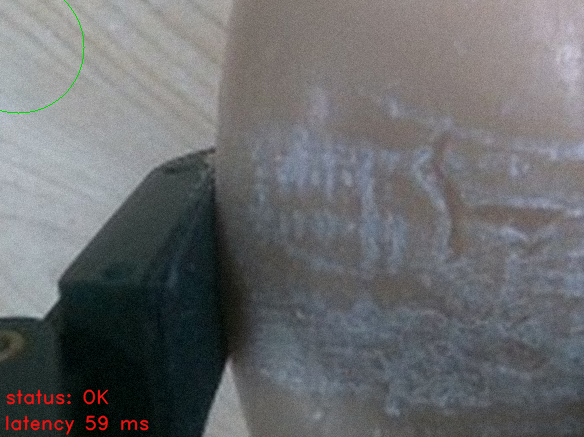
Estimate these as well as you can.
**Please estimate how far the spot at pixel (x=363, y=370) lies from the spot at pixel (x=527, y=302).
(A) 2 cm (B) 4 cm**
(A) 2 cm

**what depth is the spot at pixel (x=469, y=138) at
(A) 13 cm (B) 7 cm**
(B) 7 cm

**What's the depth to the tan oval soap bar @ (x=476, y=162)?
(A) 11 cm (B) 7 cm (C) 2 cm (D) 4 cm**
(B) 7 cm

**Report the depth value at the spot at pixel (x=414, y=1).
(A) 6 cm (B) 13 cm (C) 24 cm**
(A) 6 cm

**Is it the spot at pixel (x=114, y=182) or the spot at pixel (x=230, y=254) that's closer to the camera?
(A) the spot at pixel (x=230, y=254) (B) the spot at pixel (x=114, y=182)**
(A) the spot at pixel (x=230, y=254)

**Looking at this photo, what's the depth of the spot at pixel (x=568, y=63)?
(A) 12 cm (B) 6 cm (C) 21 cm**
(B) 6 cm

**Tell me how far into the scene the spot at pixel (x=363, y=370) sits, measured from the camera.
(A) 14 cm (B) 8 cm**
(B) 8 cm

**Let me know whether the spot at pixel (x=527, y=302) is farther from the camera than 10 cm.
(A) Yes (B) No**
(B) No

